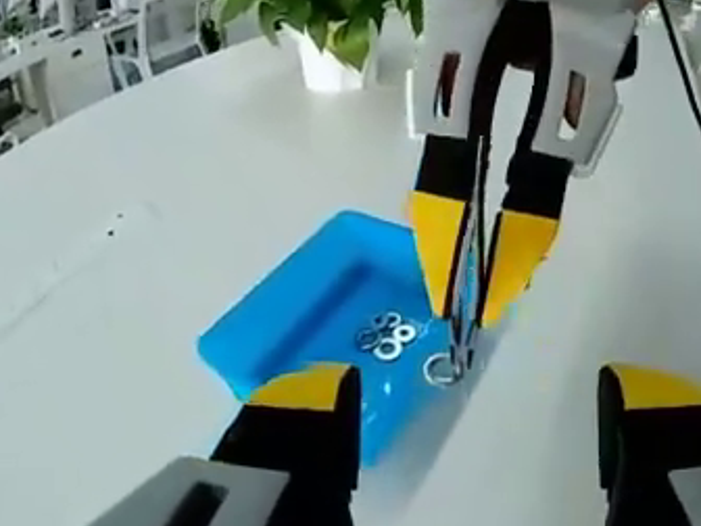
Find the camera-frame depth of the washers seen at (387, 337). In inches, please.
12.4 inches
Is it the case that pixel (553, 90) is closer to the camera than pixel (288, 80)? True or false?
true
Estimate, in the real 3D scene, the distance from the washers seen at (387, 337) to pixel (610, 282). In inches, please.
7.3 inches
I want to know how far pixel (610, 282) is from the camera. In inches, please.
12.5 inches
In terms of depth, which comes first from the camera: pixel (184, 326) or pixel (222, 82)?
pixel (184, 326)
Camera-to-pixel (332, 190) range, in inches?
18.9 inches
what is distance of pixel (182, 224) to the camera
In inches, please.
18.2 inches
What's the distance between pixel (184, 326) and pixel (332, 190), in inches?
8.8 inches
